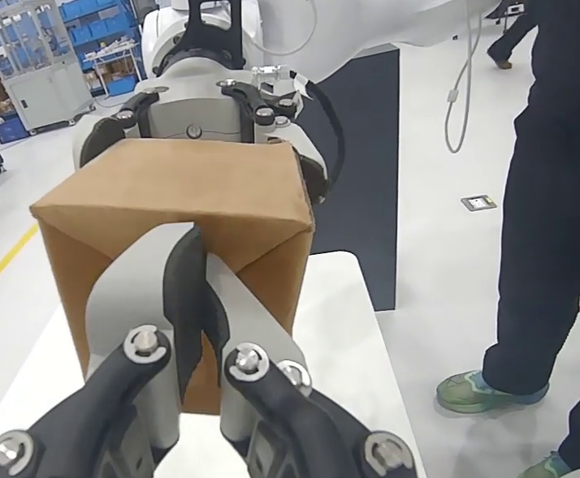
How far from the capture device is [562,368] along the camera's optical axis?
1.268 metres

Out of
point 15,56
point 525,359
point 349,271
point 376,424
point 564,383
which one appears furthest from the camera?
point 15,56

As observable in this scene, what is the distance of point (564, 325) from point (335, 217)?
62.3cm

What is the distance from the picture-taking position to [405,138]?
2849 mm

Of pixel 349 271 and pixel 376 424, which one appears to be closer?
pixel 376 424

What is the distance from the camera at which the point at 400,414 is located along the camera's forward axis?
468 millimetres

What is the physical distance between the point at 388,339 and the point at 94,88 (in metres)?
6.260

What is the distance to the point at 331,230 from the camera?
1321 mm

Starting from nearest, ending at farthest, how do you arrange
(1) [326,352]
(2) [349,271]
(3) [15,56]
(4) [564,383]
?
(1) [326,352], (2) [349,271], (4) [564,383], (3) [15,56]

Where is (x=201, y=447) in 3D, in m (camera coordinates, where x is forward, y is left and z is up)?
(0.447, 0.104, -0.254)

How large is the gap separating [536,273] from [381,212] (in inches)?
19.26

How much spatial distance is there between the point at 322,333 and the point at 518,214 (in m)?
0.499

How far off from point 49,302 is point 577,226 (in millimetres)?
2072

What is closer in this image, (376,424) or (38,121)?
(376,424)

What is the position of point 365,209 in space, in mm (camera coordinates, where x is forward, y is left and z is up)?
(1282, -227, 89)

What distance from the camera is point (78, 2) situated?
5.351 meters

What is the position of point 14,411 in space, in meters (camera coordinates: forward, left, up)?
(0.506, 0.418, -0.266)

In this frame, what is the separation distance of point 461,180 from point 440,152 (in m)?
0.377

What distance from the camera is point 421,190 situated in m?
2.259

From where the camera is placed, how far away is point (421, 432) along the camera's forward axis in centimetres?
113.3

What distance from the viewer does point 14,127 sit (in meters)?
5.120

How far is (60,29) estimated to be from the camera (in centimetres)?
526.9
